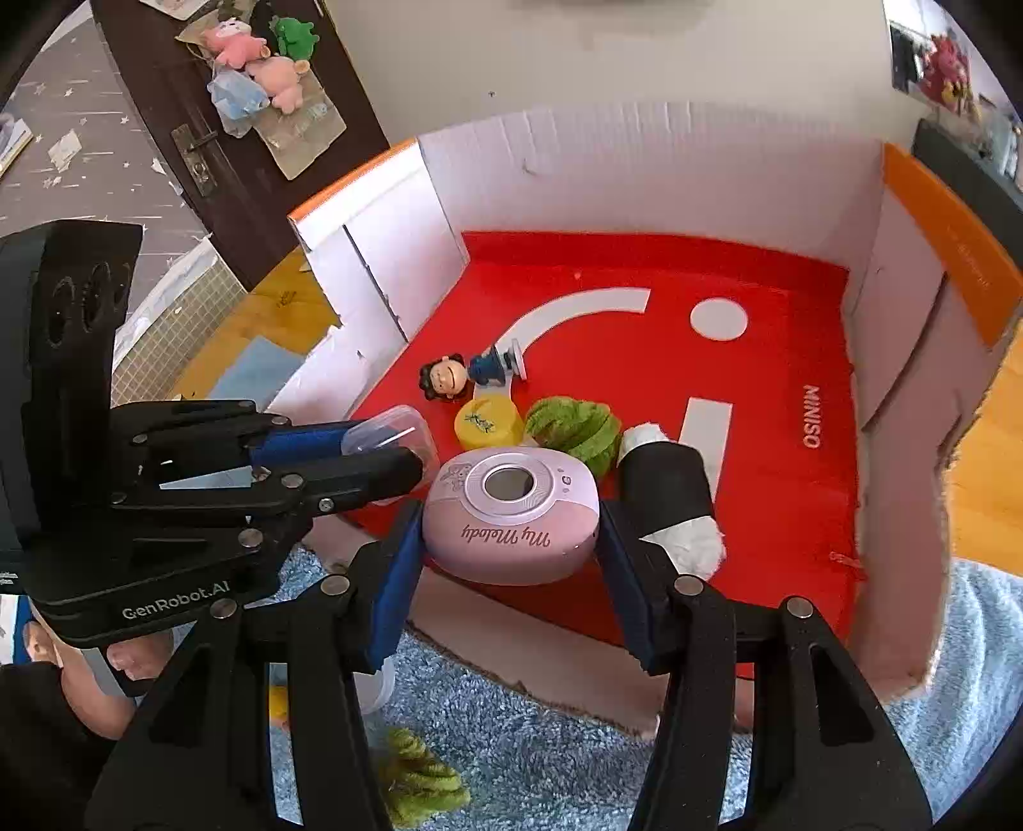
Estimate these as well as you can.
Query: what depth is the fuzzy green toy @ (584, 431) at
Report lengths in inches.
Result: Around 5.6 inches.
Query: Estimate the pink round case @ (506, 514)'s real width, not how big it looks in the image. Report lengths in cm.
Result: Around 4.8 centimetres.
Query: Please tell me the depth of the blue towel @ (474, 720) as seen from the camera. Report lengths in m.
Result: Around 0.109 metres.
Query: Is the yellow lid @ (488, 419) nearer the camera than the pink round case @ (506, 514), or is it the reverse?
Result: The pink round case.
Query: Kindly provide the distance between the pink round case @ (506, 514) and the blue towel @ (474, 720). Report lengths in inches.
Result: Around 3.4 inches.
